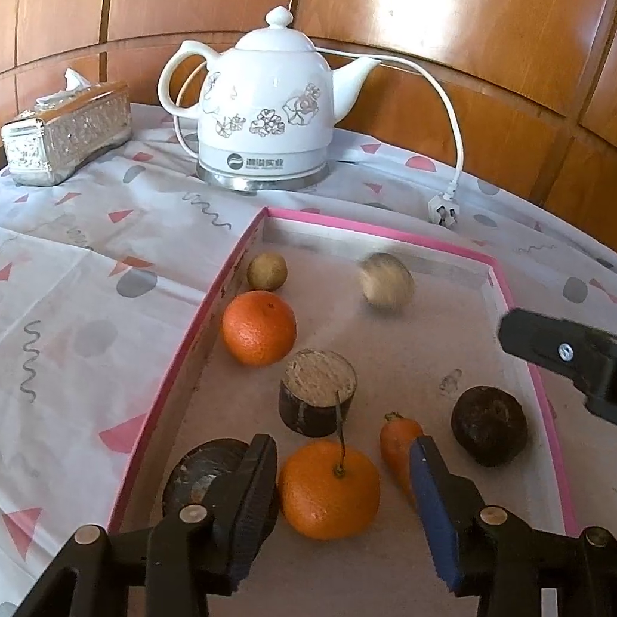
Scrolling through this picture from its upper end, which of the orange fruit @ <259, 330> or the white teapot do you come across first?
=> The white teapot.
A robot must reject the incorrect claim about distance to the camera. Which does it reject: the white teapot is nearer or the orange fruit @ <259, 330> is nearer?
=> The white teapot is nearer.
